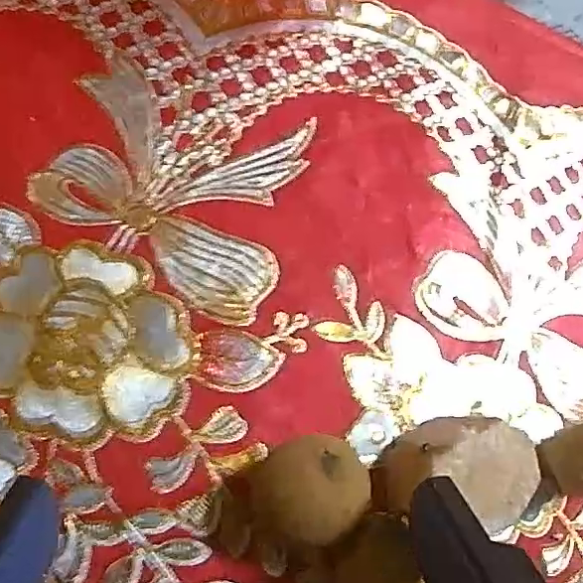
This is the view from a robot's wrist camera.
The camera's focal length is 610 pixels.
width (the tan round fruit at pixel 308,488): 0.024 metres
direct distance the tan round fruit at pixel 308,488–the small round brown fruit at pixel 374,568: 0.024 metres
